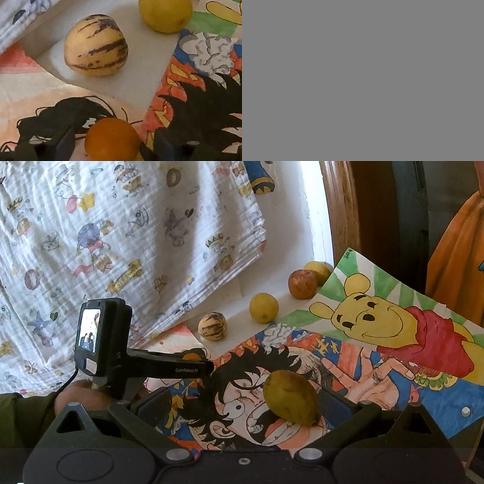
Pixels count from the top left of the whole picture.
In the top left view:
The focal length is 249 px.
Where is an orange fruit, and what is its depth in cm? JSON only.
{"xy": [112, 143], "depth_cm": 14.7}
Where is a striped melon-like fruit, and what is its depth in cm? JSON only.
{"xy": [96, 50], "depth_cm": 19.1}
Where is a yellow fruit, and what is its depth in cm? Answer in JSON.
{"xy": [165, 7], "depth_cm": 24.6}
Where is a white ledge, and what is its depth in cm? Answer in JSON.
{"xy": [136, 74], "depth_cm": 22.1}
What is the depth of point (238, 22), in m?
0.306
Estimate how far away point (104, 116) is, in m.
0.186
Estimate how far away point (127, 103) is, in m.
0.197
